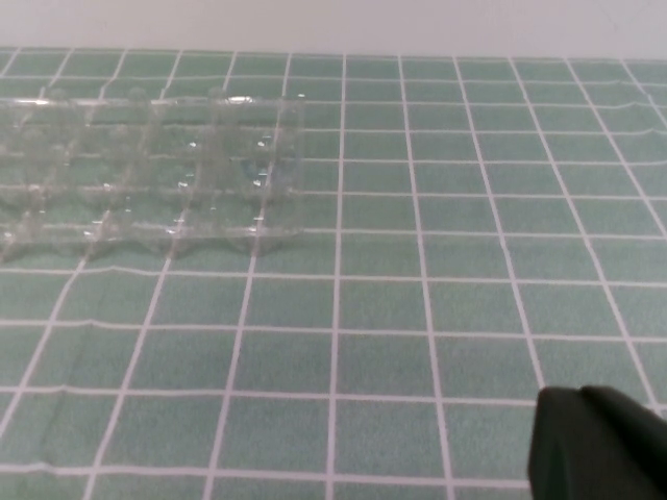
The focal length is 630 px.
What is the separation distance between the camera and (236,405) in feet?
0.969

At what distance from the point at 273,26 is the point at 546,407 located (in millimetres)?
509

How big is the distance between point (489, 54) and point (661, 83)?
14.4cm

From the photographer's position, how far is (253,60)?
0.551m

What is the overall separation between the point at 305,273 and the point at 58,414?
0.474ft

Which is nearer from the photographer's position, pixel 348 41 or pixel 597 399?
pixel 597 399

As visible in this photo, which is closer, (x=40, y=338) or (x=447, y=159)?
(x=40, y=338)

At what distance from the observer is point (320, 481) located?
0.268 meters

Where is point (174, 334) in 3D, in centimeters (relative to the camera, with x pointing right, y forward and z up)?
(-8.1, 32.5, -3.7)

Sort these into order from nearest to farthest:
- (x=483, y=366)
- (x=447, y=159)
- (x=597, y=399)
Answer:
(x=597, y=399) → (x=483, y=366) → (x=447, y=159)

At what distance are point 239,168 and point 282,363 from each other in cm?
17.0

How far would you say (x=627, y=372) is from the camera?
0.315 meters

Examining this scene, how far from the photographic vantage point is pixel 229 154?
1.455 feet

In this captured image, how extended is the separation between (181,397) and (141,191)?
0.166 metres

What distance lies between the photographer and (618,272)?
36.7 centimetres

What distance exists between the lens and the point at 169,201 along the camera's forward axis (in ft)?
1.327

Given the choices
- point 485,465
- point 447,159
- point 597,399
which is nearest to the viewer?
point 597,399

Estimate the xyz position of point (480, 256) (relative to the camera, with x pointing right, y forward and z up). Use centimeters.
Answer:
(8.8, 37.4, 0.4)

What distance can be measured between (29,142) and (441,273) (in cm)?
29.7

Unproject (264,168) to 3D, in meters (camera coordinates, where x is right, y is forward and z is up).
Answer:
(-0.046, 0.434, 0.066)

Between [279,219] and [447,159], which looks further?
[447,159]

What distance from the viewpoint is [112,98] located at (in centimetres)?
49.7

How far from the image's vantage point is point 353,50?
1.862ft
